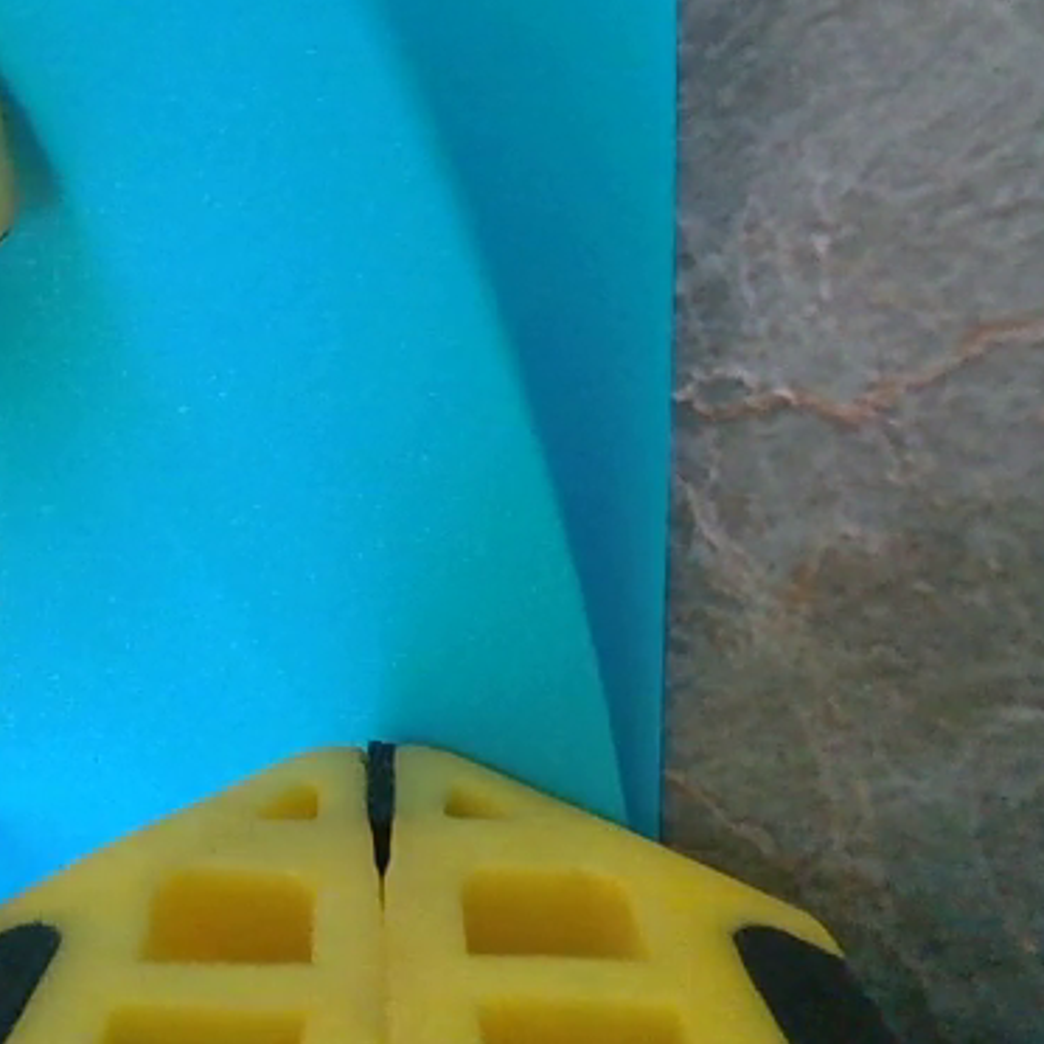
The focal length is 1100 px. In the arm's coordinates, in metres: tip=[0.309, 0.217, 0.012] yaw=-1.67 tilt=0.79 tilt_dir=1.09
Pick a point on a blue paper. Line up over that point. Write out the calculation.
Blue paper: pixel (318, 9)
Where the gripper would land: (411, 800)
Offset right in the picture ≈ -0.008 m
Offset up in the picture ≈ 0.066 m
Picture right, in the arm's axes = (cos(yaw), sin(yaw)) = (cos(-1.67), sin(-1.67)) = (-0.099, -0.995)
Picture up, in the arm's axes = (-sin(yaw), cos(yaw)) = (0.995, -0.099)
Move = offset right * picture right + offset up * picture up = -0.008 * (-0.099, -0.995) + 0.066 * (0.995, -0.099) = (0.066, 0.001) m
Target = tip + move = (0.309, 0.217) + (0.066, 0.001) = (0.375, 0.218) m
Distance to move = sqrt(0.066^2 + 0.001^2) = 0.066 m
Lined up to begin with (within 0.02 m)? 0.066 >= 0.02, so no
